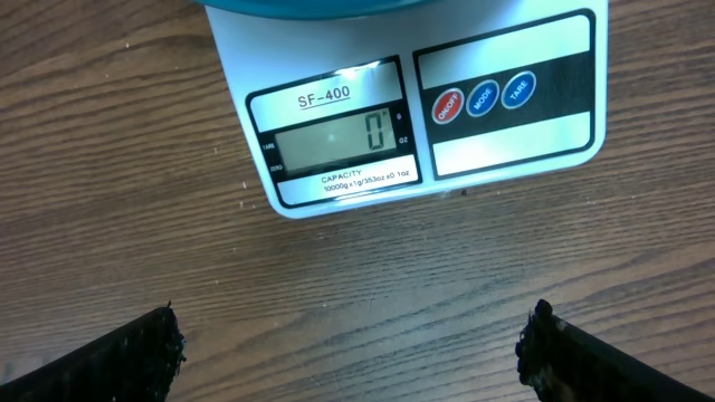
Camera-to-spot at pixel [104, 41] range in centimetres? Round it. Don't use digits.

eighteen centimetres

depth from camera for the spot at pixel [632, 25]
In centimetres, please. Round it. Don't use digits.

fifteen centimetres

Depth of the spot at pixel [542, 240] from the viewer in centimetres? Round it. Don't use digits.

eighteen centimetres

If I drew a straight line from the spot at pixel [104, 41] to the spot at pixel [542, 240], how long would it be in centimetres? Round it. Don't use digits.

twenty-four centimetres

